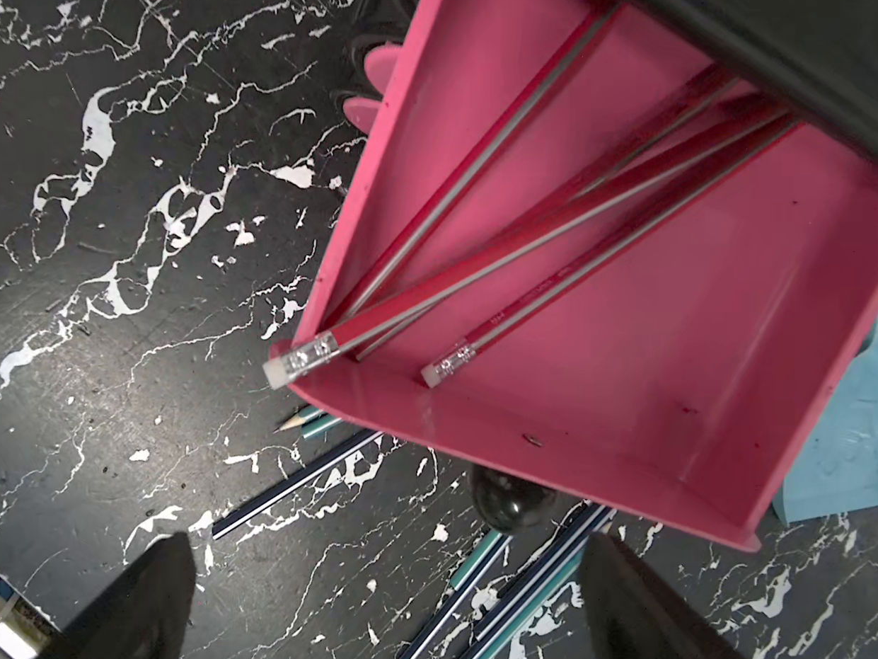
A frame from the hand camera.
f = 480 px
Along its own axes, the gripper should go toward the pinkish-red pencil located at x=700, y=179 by 0.104 meters to the right and 0.047 meters up.
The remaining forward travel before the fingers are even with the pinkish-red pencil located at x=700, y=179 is 0.098 meters.
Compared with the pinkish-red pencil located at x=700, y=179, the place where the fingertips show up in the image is lower.
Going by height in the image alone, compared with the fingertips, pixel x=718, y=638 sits lower.
